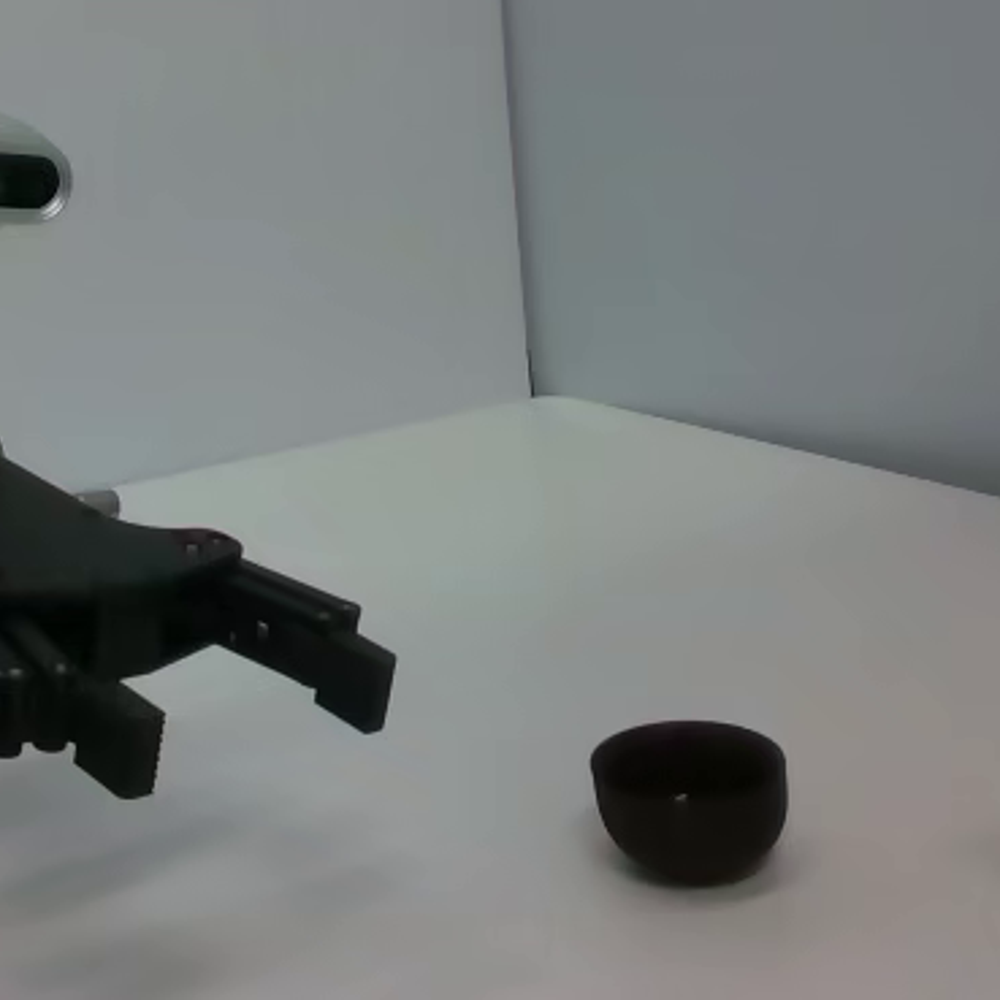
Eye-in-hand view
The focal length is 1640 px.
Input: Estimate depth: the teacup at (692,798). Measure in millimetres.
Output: 460
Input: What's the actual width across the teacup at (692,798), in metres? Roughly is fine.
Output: 0.05
